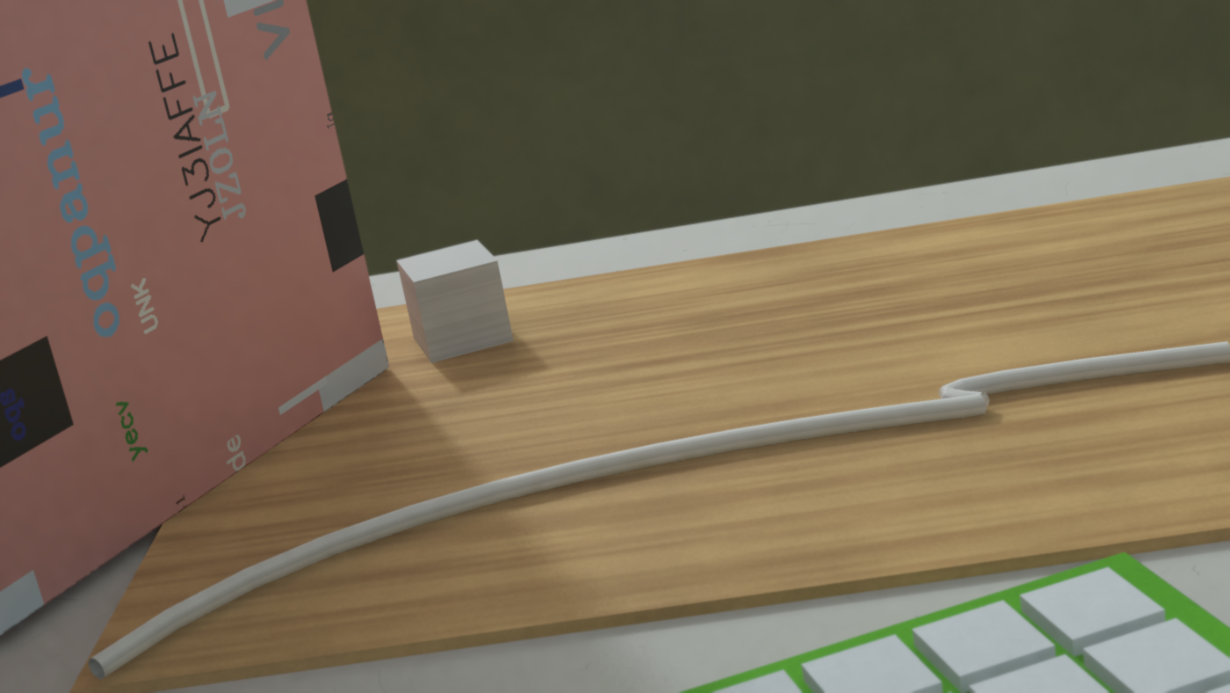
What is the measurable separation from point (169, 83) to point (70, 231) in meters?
0.044

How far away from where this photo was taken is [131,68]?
0.386 metres

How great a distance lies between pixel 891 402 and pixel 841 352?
0.035 meters

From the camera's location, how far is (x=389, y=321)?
507 millimetres

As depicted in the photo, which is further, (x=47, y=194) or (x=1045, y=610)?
(x=47, y=194)

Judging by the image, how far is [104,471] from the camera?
38.3 cm

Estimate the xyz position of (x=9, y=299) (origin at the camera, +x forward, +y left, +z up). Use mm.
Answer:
(359, 123, 10)

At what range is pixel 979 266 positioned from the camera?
46.8 centimetres

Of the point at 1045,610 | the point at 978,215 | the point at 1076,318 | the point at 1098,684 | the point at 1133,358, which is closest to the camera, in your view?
the point at 1098,684

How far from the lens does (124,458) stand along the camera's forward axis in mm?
388

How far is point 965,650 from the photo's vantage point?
0.270 meters

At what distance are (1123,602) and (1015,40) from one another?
648 mm

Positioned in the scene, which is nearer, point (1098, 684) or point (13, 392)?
point (1098, 684)

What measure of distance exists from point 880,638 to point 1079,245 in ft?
0.714

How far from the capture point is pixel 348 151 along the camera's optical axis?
2.955 feet

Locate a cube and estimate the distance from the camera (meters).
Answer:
[455, 301], 0.466 meters

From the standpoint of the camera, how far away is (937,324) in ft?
1.426

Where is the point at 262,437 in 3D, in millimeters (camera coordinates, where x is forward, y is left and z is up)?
(427, 85, -22)
